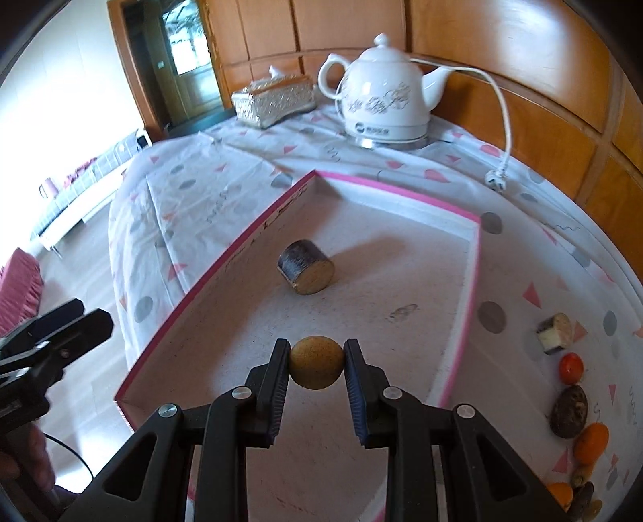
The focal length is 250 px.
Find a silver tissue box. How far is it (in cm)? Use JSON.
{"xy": [274, 101], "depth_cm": 42.9}
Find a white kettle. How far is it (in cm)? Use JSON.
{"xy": [386, 101], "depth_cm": 27.3}
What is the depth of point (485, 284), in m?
0.181
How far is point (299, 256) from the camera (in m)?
0.172
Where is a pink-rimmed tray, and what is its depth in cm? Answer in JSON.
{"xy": [468, 276], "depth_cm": 17.0}
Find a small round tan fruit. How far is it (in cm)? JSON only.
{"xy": [317, 368], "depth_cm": 10.1}
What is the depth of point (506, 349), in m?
0.146
